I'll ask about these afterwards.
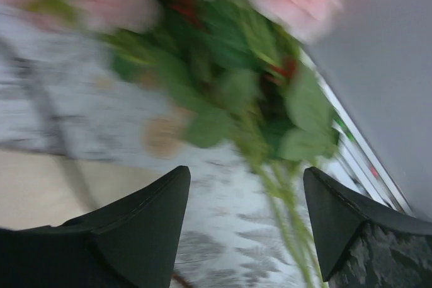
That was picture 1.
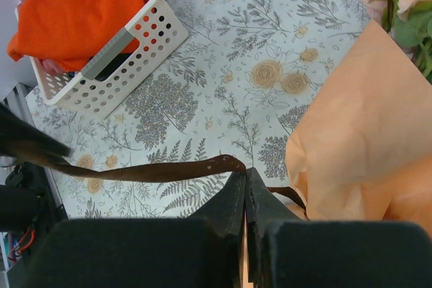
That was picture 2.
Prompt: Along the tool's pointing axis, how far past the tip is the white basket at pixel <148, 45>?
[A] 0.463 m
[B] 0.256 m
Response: B

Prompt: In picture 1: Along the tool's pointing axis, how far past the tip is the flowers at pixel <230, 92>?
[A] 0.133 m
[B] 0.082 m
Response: B

